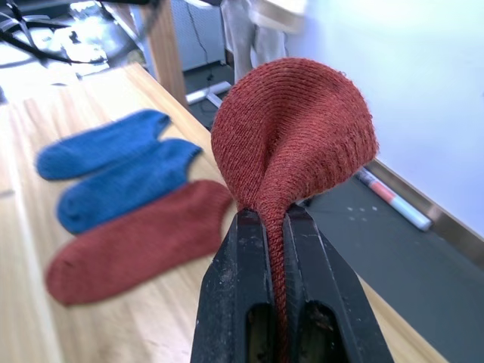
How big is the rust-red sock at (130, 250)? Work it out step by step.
True size ≈ 19.6 cm
Edge pixels: (48, 290), (229, 204)
Size in the image = √((229 - 48)² + (290 - 204)²) = 200 px
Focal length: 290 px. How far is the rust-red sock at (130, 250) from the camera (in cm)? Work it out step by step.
Distance = focal length × true size / size in the image = 290 × 19.6 / 200 = 28.4 cm
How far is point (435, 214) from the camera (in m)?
1.025
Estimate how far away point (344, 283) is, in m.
0.063
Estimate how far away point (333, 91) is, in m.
0.098
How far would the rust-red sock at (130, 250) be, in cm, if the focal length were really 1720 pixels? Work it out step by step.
Distance = focal length × true size / size in the image = 1720 × 19.6 / 200 = 168.6 cm
